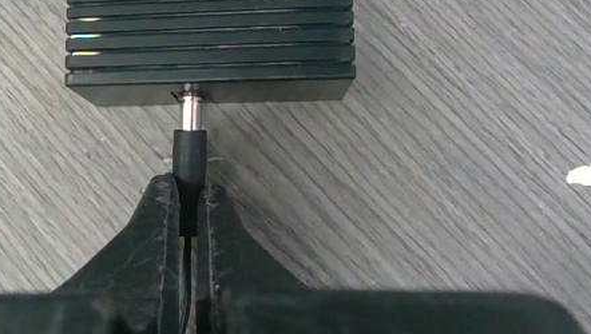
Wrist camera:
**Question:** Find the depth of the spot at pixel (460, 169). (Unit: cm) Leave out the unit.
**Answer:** 15.5

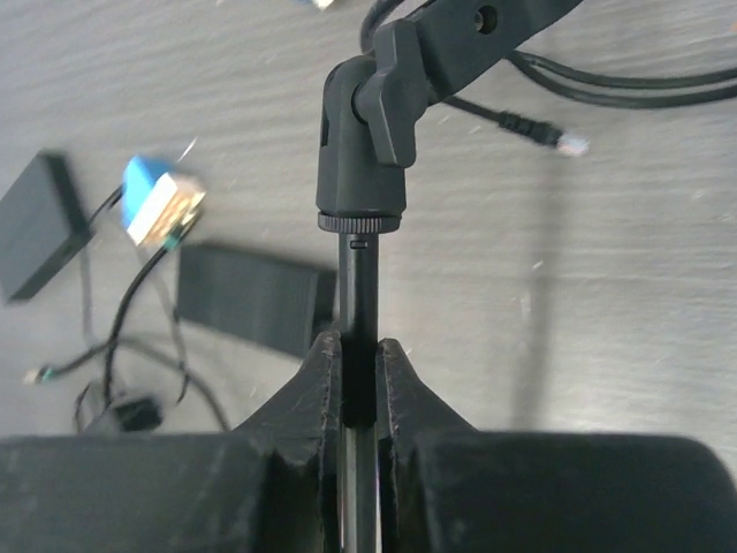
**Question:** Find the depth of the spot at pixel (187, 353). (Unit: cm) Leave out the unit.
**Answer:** 44.7

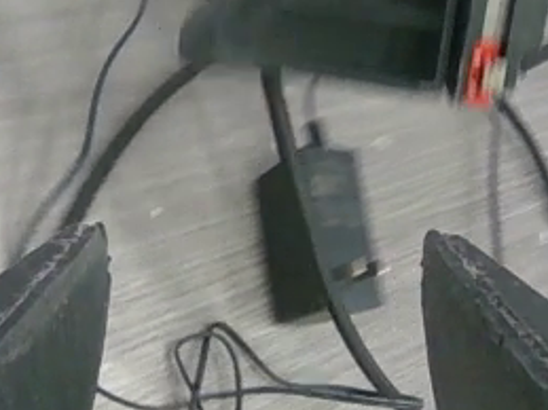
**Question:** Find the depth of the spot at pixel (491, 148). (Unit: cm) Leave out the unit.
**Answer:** 53.7

